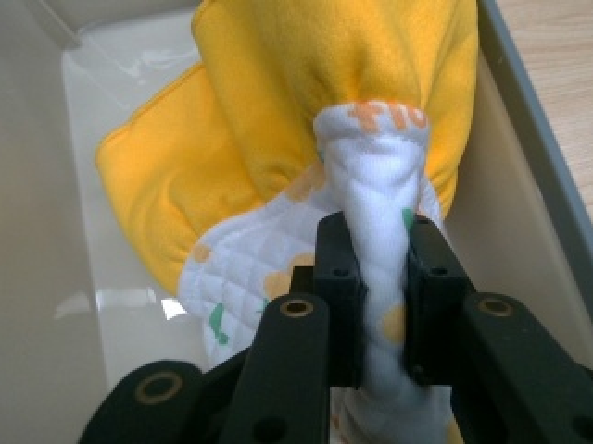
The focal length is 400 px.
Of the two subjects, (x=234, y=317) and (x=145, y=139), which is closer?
(x=234, y=317)

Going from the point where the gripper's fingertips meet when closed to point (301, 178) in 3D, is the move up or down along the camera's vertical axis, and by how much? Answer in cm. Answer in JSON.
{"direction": "up", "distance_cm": 2.0}

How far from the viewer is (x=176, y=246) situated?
149 millimetres

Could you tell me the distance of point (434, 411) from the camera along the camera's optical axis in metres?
0.081

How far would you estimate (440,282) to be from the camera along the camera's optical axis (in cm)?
7.2

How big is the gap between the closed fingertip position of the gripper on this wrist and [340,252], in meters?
0.031

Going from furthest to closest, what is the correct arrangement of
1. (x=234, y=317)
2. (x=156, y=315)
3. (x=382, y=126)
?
1. (x=156, y=315)
2. (x=234, y=317)
3. (x=382, y=126)

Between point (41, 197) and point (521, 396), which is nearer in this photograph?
point (521, 396)

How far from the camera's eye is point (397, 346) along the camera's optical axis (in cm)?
8.0

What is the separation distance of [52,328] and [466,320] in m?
0.162

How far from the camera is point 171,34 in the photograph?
0.760 feet

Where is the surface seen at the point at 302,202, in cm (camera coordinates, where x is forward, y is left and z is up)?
(11.3, -0.2, 0.5)

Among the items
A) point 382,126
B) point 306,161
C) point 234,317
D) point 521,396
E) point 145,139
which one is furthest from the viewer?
point 145,139

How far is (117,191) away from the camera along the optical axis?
173 millimetres

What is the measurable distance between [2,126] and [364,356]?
0.173 meters

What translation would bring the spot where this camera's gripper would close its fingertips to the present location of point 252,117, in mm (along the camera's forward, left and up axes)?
(13, 33, 40)

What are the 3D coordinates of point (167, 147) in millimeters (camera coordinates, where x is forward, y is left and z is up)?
(168, 52, 30)

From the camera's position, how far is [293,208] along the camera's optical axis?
11.6cm

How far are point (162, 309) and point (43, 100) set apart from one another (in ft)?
0.382

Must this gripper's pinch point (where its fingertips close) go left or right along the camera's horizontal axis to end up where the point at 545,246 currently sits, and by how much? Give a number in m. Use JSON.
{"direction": "right", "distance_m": 0.063}

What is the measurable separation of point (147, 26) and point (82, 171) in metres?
0.089

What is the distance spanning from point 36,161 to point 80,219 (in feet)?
0.111

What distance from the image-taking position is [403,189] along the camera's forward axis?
0.078 m

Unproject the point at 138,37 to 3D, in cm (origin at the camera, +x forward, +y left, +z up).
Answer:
(23.1, 8.8, 10.3)

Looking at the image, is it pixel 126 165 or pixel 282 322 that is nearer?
pixel 282 322

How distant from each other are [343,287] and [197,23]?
10.4cm

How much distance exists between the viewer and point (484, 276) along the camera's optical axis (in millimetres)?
170
